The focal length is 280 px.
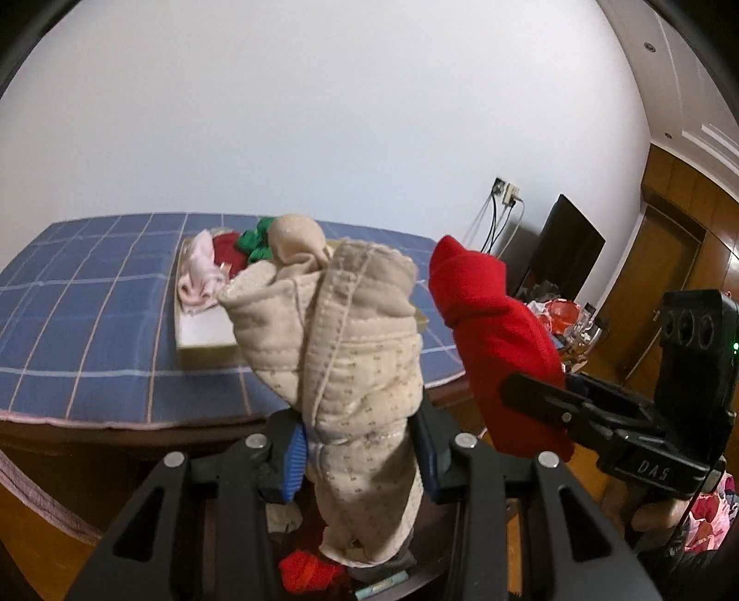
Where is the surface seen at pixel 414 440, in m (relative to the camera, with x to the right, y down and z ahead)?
(0.018, 0.042, 0.090)

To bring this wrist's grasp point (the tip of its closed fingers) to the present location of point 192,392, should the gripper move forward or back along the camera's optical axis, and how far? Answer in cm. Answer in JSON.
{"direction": "forward", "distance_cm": 8.0}

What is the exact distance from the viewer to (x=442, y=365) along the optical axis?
1.129 feet

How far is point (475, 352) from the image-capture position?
18.8 cm

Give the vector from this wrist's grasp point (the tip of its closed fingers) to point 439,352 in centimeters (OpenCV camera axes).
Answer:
(10.4, 1.3, 23.6)

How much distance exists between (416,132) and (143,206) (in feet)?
2.347

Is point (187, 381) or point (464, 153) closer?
point (187, 381)

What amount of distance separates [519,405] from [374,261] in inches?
4.60

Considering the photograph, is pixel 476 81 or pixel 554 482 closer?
pixel 554 482

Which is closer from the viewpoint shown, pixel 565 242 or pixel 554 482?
pixel 554 482

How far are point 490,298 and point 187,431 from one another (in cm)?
25.6

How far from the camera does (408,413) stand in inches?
3.56

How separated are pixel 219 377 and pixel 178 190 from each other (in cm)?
52.9

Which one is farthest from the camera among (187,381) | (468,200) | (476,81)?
(468,200)

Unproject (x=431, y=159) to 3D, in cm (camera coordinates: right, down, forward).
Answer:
(19.9, -44.3, 71.0)

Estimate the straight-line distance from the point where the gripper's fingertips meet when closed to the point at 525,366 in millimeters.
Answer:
103

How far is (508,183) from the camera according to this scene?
853mm

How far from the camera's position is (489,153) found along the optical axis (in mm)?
757

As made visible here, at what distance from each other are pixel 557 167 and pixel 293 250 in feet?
4.365

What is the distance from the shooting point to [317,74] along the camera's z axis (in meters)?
0.467

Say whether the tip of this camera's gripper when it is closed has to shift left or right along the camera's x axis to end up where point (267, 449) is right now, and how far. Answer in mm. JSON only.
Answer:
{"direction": "left", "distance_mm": 27}

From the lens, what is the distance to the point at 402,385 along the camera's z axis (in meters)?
0.092

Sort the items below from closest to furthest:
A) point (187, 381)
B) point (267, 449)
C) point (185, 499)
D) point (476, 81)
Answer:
1. point (185, 499)
2. point (267, 449)
3. point (187, 381)
4. point (476, 81)

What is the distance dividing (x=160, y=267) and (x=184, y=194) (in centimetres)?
30.2

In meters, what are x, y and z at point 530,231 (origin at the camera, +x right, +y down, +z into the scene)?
(0.742, -0.368, 1.054)

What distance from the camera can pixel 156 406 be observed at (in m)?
0.186

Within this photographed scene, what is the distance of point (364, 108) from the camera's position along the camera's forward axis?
0.560 m
